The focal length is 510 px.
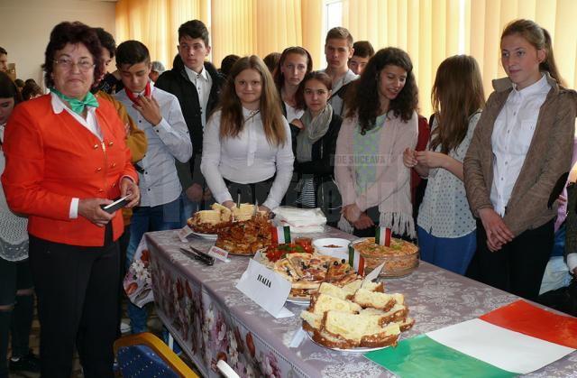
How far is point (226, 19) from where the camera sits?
20.8 feet

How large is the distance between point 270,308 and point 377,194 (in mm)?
1190

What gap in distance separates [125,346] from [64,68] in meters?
0.97

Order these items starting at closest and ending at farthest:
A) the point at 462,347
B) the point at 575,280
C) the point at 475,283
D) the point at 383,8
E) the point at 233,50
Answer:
the point at 462,347 → the point at 475,283 → the point at 575,280 → the point at 383,8 → the point at 233,50

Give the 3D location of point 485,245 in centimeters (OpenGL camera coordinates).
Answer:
(75, -22, -196)

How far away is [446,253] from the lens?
2152 mm

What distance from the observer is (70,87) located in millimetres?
1602

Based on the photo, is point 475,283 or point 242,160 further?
point 242,160

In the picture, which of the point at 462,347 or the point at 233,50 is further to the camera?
the point at 233,50

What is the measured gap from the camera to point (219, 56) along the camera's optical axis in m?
6.68

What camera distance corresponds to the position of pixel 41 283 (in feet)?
5.33

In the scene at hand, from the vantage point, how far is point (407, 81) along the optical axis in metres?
2.37

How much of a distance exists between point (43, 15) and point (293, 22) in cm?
772

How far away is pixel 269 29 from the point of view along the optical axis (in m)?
5.30

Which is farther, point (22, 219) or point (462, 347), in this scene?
point (22, 219)

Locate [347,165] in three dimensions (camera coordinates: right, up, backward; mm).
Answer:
(282, 112, -2447)

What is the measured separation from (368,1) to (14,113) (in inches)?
118

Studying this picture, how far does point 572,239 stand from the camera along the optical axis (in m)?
1.71

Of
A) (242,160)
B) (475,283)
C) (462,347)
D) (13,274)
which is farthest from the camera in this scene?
(242,160)

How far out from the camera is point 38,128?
153 centimetres

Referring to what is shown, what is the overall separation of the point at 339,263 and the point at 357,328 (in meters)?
0.36

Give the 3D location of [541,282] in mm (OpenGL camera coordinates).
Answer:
(962, -357, -1952)

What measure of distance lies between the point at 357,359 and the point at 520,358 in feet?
1.07
